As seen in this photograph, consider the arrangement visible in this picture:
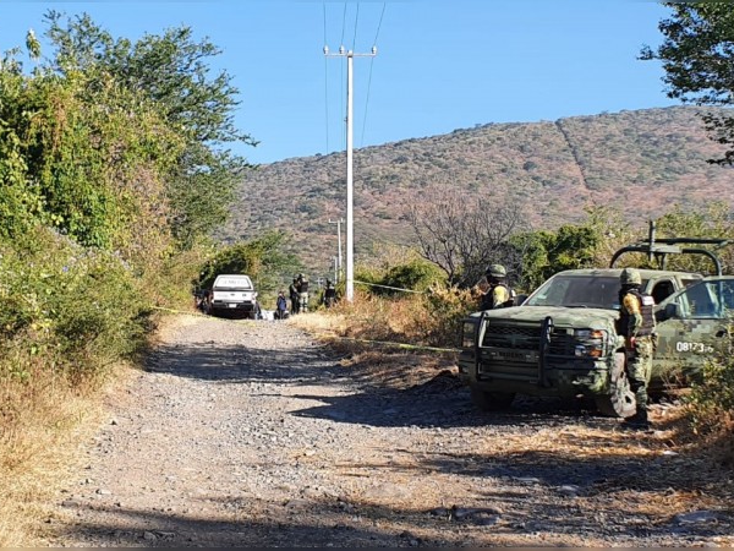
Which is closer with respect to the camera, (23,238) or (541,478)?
(541,478)

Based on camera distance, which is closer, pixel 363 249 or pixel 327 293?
pixel 327 293

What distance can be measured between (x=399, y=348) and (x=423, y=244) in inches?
462

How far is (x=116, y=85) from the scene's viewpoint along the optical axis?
765 inches

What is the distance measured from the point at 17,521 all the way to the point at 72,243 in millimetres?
7611

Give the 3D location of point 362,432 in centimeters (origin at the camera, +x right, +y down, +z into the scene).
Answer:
(-5, 174, 992)

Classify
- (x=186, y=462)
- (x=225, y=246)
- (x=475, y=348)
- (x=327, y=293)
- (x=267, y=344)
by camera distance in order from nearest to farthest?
(x=186, y=462)
(x=475, y=348)
(x=267, y=344)
(x=327, y=293)
(x=225, y=246)

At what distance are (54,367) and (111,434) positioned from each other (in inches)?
52.5

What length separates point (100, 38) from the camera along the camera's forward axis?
1175 inches

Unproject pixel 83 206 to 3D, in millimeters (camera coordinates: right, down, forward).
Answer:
(-4391, -1072, 13898)

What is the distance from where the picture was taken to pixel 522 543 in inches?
228

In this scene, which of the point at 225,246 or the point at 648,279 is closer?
the point at 648,279

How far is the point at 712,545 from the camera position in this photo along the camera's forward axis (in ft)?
18.4

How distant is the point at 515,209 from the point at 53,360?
2114 cm

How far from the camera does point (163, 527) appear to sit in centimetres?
617

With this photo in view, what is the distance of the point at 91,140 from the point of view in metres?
15.0

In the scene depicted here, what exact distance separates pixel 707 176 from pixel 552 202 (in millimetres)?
13154

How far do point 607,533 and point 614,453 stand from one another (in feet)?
8.24

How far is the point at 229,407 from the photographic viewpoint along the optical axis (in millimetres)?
11997

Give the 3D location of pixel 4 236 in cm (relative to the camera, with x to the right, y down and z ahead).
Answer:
(-475, -50, 1174)

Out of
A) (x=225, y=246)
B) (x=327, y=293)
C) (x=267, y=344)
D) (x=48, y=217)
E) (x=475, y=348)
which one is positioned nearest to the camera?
(x=475, y=348)

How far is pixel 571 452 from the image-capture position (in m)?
8.53

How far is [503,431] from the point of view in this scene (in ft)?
32.0
